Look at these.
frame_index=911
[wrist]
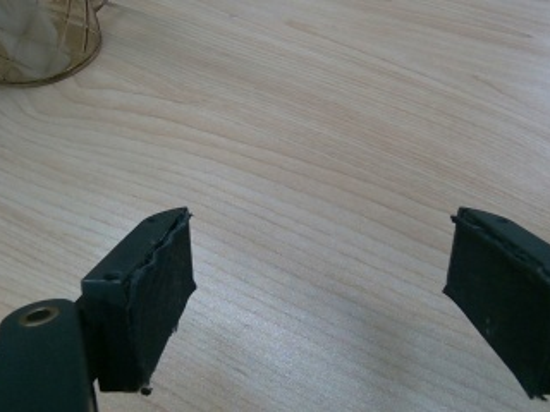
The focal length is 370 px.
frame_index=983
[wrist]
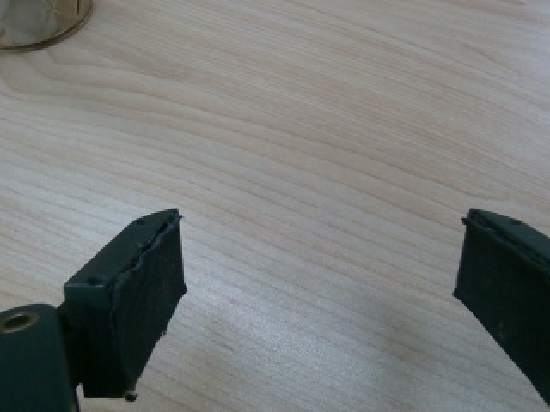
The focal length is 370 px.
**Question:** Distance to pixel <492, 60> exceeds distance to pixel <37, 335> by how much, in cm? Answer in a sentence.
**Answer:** Relative to the camera, pixel <492, 60> is deeper than pixel <37, 335> by 13.2 cm.

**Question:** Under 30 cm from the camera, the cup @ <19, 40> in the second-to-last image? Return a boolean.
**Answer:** True

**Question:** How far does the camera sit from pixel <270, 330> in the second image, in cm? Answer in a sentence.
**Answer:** Pixel <270, 330> in the second image has a depth from the camera of 12.3 cm.

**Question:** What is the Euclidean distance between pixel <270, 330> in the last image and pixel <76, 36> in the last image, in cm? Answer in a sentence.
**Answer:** Measured in 3D, the distance from pixel <270, 330> in the last image to pixel <76, 36> in the last image is 19.0 cm.

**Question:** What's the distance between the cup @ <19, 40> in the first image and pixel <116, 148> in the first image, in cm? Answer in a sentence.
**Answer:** From the cup @ <19, 40> in the first image to pixel <116, 148> in the first image it is 7.3 cm.

